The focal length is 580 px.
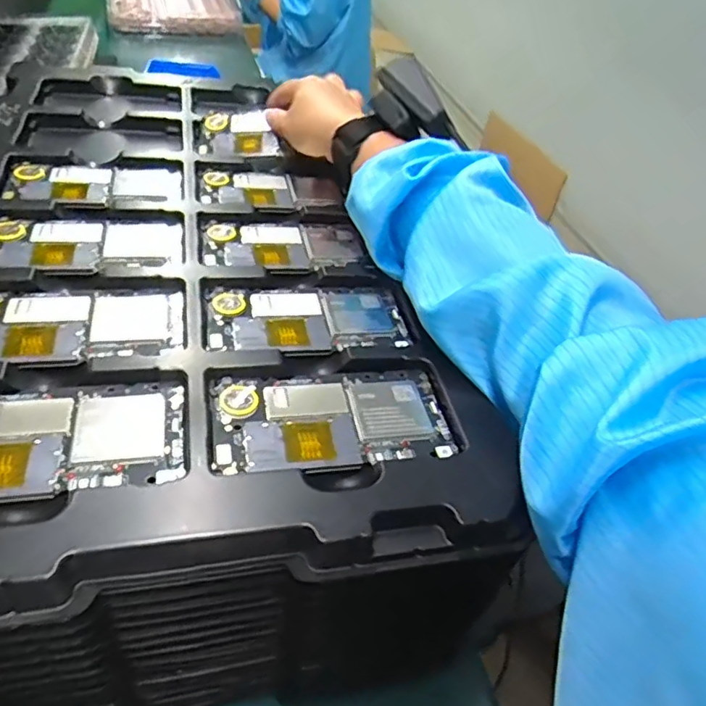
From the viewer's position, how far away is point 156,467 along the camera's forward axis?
0.273 meters

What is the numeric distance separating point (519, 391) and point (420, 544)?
0.300 feet

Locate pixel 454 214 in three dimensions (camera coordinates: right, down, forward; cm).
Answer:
(6.0, -8.3, 34.4)

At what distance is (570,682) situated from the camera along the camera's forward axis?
0.241 m

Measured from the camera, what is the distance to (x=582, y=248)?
2.254 m

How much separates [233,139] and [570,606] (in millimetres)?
460

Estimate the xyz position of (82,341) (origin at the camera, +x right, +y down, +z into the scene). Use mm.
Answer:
(-150, -6, 321)

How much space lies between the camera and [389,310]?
38.9cm

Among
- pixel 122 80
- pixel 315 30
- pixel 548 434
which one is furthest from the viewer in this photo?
pixel 315 30

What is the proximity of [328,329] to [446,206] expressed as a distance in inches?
4.08

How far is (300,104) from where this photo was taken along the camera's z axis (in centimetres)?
47.1

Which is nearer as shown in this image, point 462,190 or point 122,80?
point 462,190

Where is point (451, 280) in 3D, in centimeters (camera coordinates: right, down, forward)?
(5.8, -4.3, 33.7)

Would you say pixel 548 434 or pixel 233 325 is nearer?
pixel 548 434

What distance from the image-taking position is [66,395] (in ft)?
0.965

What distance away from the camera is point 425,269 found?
346 mm

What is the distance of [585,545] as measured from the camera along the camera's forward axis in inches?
9.37

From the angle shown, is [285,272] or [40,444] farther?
[285,272]

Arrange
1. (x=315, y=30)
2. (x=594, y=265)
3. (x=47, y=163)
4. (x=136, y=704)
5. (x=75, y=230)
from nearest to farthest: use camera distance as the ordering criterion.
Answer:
(x=594, y=265) < (x=136, y=704) < (x=75, y=230) < (x=47, y=163) < (x=315, y=30)

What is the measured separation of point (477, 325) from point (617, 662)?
17.0 centimetres

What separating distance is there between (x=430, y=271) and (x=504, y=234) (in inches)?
1.86

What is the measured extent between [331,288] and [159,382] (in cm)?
14.0

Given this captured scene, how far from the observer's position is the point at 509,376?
300 millimetres
